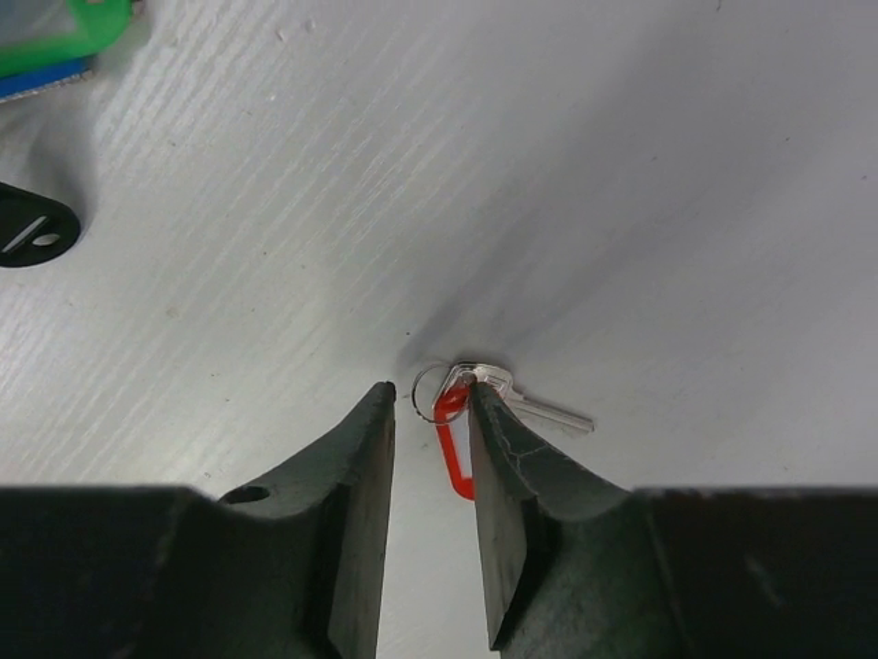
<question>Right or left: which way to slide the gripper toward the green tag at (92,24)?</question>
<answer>left</answer>
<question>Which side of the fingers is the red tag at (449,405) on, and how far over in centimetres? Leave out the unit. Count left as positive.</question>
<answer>-0.5</answer>
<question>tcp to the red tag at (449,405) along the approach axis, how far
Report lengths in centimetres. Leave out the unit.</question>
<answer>0.5</answer>
